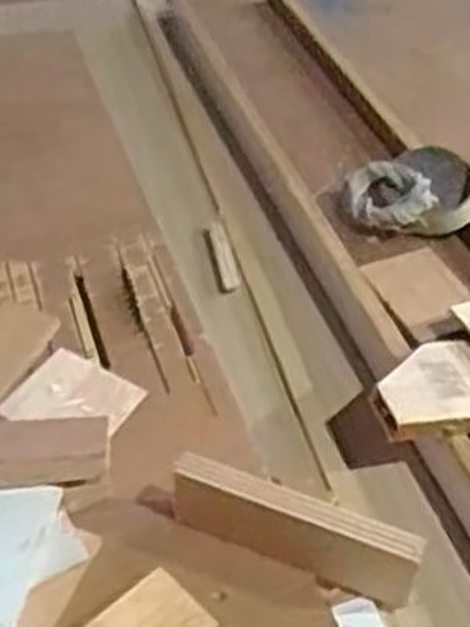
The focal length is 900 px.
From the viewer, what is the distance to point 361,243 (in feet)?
2.621

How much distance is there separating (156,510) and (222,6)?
73.9cm

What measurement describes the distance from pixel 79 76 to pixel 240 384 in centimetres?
47.3

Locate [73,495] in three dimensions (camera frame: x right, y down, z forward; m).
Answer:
(-0.104, 0.117, 0.587)

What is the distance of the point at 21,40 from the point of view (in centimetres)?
99.4

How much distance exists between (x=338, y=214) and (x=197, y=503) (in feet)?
1.132

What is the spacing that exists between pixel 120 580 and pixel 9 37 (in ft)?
2.190

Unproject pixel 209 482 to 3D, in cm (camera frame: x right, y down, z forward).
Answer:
(-1.5, 10.3, 55.8)

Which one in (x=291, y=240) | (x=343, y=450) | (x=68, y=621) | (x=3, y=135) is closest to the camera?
(x=68, y=621)

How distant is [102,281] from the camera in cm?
75.2

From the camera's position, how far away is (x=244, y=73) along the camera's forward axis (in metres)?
1.033

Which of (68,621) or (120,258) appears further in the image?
(120,258)

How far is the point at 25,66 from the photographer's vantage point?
96.6 cm

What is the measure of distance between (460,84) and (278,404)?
56.7cm

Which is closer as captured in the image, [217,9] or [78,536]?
[78,536]

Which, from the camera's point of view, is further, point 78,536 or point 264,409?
point 264,409

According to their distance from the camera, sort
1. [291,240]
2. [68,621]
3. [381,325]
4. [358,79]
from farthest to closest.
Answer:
[358,79] → [291,240] → [381,325] → [68,621]

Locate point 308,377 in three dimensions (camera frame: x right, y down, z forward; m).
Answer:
(0.057, 0.049, 0.698)

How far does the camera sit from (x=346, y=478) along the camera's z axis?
639 mm

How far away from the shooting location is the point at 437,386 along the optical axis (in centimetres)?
63.2

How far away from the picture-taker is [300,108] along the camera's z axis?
1015 mm

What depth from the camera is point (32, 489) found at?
1.872ft

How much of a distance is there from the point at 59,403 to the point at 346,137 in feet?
1.679
